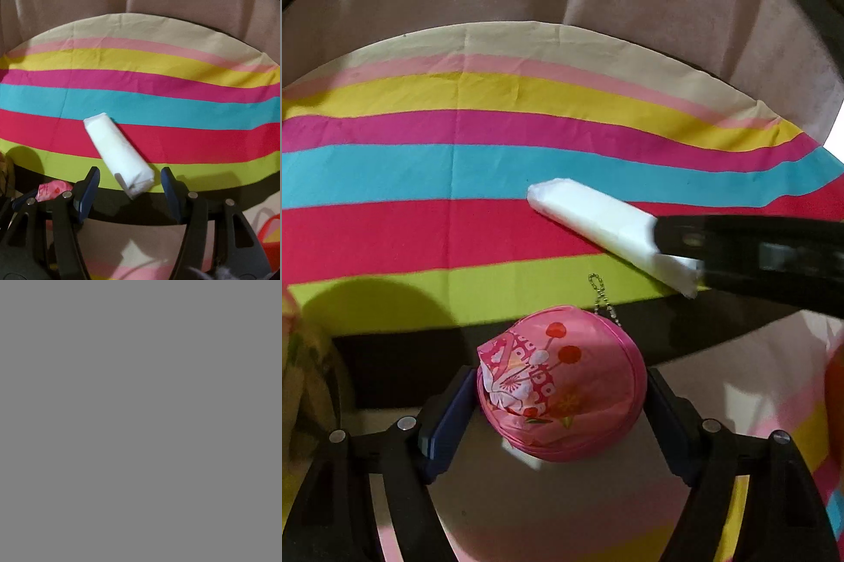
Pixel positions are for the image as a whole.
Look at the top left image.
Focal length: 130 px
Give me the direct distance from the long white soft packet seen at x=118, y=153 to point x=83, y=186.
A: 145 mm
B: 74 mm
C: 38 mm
B

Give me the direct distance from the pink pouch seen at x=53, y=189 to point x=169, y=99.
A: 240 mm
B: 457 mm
A

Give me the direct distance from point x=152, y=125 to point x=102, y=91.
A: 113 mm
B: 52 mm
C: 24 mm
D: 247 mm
A

